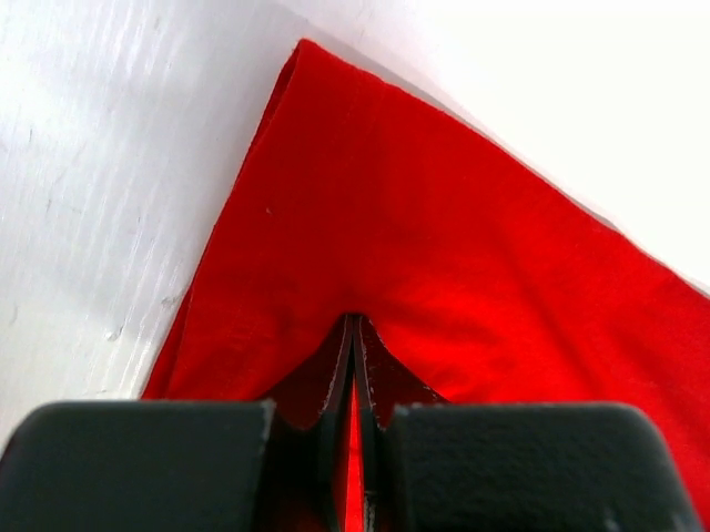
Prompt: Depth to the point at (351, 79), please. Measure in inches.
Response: 4.4 inches

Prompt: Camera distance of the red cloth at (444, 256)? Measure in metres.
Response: 0.136 metres

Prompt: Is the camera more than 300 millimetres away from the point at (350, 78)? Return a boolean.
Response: false

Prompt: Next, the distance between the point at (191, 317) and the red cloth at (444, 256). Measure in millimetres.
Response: 84 millimetres

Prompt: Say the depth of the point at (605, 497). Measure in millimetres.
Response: 29 millimetres

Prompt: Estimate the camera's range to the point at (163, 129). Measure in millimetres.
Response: 116 millimetres

